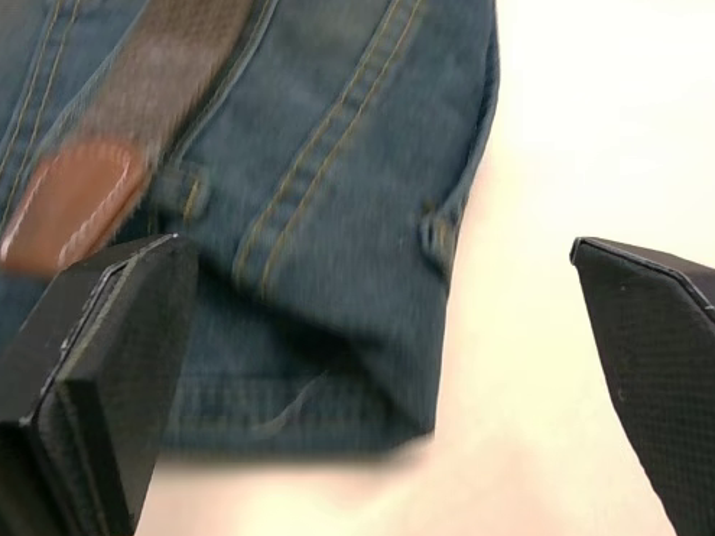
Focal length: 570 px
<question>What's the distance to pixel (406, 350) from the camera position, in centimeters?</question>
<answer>Maybe 14.7 centimeters.</answer>
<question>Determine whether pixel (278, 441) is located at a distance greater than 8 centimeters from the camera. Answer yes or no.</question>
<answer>yes</answer>
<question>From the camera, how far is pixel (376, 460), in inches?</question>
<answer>That's 6.3 inches.</answer>
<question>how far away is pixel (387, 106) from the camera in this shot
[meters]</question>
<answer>Depth: 0.190 meters.</answer>
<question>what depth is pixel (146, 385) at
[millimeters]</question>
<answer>74 millimeters, roughly.</answer>
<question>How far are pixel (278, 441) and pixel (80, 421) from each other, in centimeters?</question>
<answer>I'd say 9.9 centimeters.</answer>
